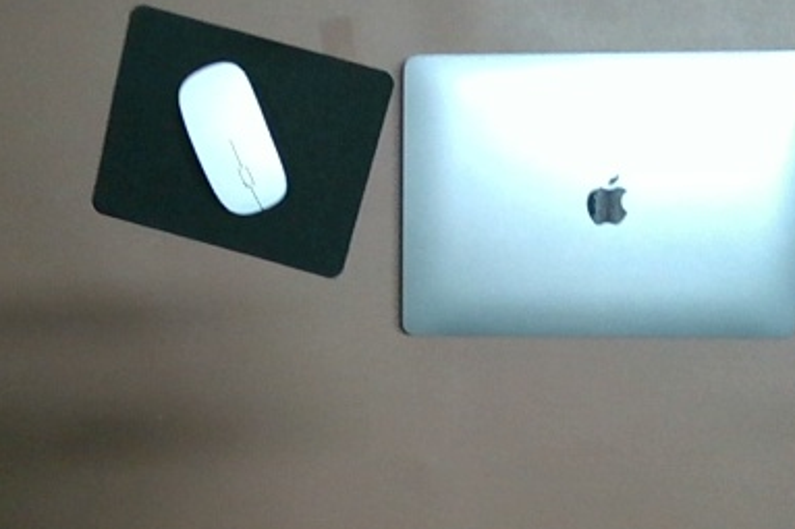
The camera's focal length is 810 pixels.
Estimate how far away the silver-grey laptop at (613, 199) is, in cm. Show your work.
Actual size ≈ 20.8 cm
Edges: (613, 54), (613, 335)
Size in the image = 335 − 54 = 281 px
Depth = focal length × actual size / size in the image = 810 × 20.8 / 281 = 60.0 cm
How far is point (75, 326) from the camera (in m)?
0.662
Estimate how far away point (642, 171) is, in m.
0.596
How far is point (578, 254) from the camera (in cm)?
61.2
